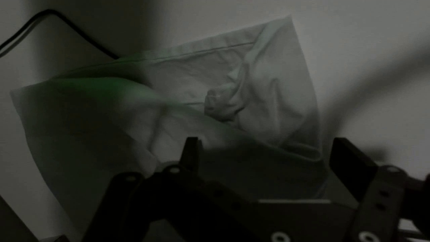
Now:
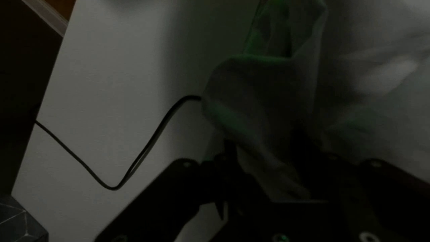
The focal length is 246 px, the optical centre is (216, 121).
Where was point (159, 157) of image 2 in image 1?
[20, 45]
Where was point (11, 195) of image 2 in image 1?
out of view
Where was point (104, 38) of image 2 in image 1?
out of view
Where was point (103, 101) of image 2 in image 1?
out of view
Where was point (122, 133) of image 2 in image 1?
out of view
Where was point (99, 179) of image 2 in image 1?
out of view
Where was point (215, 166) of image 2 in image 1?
on the gripper
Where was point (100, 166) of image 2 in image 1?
out of view
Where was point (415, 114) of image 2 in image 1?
[193, 70]
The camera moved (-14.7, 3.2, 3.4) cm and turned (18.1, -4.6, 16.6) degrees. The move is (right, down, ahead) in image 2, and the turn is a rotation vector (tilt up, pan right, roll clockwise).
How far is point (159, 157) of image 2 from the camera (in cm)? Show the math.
Match in image 1: (20, 45)
Lens distortion: small
With the camera's turn undone = (20, 45) rotated by (-18.1, 4.6, -16.6) degrees = (50, 178)
Shift in x = 50 - 159 = -109 px
Pixels from centre = 50 - 216 = -166 px
Depth = (focal length * move right - pixels from centre * move ahead) / shift = (246 * (-14.7) - (-166) * 3.4) / (-109) = (-3616.2 - (-564.4)) / (-109) = -3051.8 / (-109) = 28.0 cm
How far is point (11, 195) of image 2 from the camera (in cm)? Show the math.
Match in image 1: out of view, so can't triangulate
Depth by eye ~ 40.7 cm
